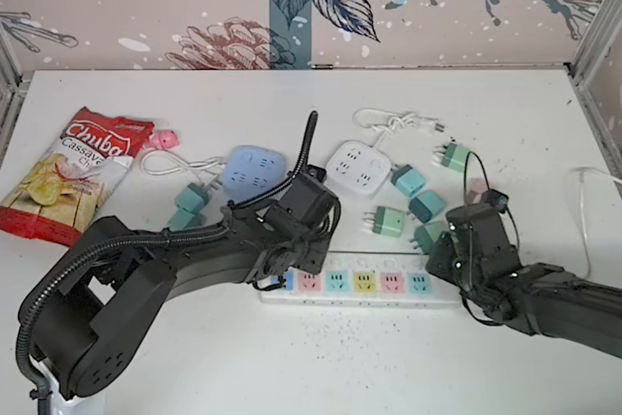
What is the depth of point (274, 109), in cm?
117.8
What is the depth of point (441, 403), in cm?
83.8
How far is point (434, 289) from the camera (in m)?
0.90
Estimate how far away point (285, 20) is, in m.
1.20
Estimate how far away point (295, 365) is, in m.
0.86
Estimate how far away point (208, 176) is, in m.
1.06
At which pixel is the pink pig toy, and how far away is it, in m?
(163, 140), 1.102 m
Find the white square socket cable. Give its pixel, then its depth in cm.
(386, 122), 112.9 cm
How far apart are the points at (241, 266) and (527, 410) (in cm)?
49.1
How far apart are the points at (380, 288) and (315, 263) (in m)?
0.12
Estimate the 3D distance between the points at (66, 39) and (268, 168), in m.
0.51
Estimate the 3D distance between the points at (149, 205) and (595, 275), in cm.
73.6
